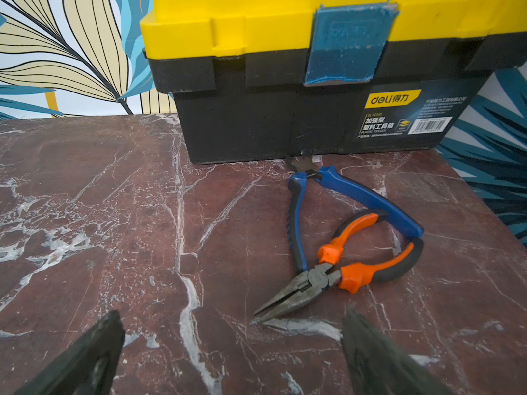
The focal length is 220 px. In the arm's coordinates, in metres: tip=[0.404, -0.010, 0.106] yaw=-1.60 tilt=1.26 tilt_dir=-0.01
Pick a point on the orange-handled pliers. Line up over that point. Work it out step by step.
Orange-handled pliers: pixel (364, 270)
Where the gripper would land: (237, 368)
Error right in the picture ≈ 0.102 m
Error up in the picture ≈ 0.057 m
Picture right, in the arm's axes = (cos(yaw), sin(yaw)) = (cos(-1.60), sin(-1.60)) = (-0.029, -1.000)
Picture up, in the arm's axes = (-sin(yaw), cos(yaw)) = (1.000, -0.029)
Move = error right · picture right + error up · picture up = 0.102 · (-0.029, -1.000) + 0.057 · (1.000, -0.029) = (0.054, -0.104) m
New position = tip + move = (0.404, -0.010) + (0.054, -0.104) = (0.458, -0.114) m
Distance to move = √(0.054² + (-0.104)²) = 0.117 m
Lined up before moving (within 0.02 m)? 0.117 ≥ 0.02, so no
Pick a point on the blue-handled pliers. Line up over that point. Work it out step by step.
Blue-handled pliers: pixel (347, 191)
Where the gripper would land: (237, 368)
Error right in the picture ≈ 0.124 m
Error up in the picture ≈ 0.147 m
Picture right, in the arm's axes = (cos(yaw), sin(yaw)) = (cos(-1.60), sin(-1.60)) = (-0.029, -1.000)
Picture up, in the arm's axes = (-sin(yaw), cos(yaw)) = (1.000, -0.029)
Move = error right · picture right + error up · picture up = 0.124 · (-0.029, -1.000) + 0.147 · (1.000, -0.029) = (0.143, -0.128) m
New position = tip + move = (0.404, -0.010) + (0.143, -0.128) = (0.547, -0.138) m
Distance to move = √(0.143² + (-0.128)²) = 0.192 m
Lined up before moving (within 0.02 m)? 0.192 ≥ 0.02, so no
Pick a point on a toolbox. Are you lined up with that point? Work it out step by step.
Toolbox: pixel (296, 102)
Where the gripper would land: (237, 368)
Error right in the picture ≈ 0.068 m
Error up in the picture ≈ 0.204 m
Picture right, in the arm's axes = (cos(yaw), sin(yaw)) = (cos(-1.60), sin(-1.60)) = (-0.029, -1.000)
Picture up, in the arm's axes = (-sin(yaw), cos(yaw)) = (1.000, -0.029)
Move = error right · picture right + error up · picture up = 0.068 · (-0.029, -1.000) + 0.204 · (1.000, -0.029) = (0.202, -0.074) m
New position = tip + move = (0.404, -0.010) + (0.202, -0.074) = (0.606, -0.084) m
Distance to move = √(0.202² + (-0.074)²) = 0.215 m
Lined up (within 0.02 m)? 0.215 ≥ 0.02, so no
